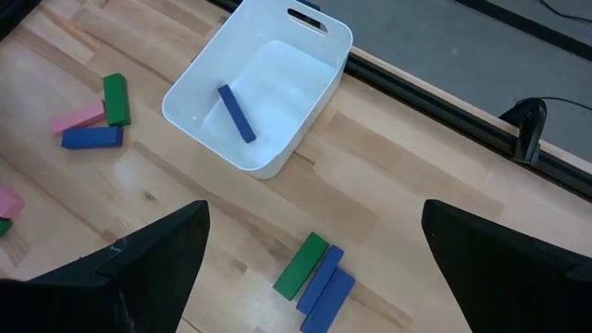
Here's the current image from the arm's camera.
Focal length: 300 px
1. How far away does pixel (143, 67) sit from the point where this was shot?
About 16.9in.
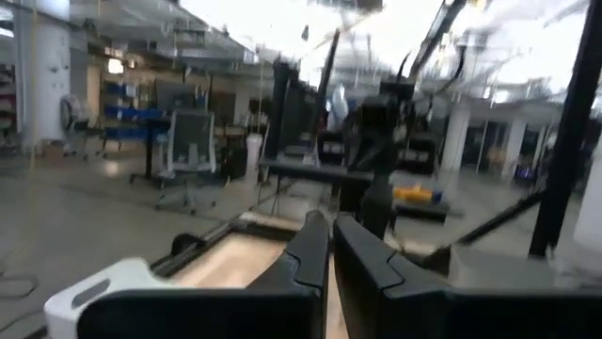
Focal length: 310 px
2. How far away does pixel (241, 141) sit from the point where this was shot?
About 207.8in.
